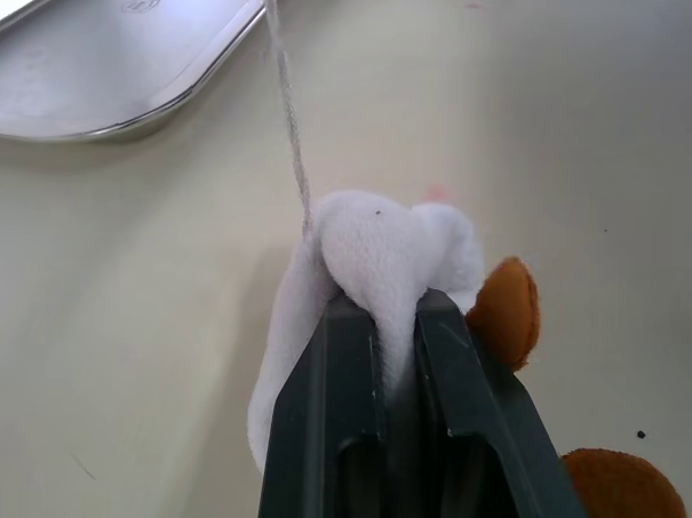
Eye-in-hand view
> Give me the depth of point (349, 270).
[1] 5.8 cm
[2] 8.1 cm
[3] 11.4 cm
2
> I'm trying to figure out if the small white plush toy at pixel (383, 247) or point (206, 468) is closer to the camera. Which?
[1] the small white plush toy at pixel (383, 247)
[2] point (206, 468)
1
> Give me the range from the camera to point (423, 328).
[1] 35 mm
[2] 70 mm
2
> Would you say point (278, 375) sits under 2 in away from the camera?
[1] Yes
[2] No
2
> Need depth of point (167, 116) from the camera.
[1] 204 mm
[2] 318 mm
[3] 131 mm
1
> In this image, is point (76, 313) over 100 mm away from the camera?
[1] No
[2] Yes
2
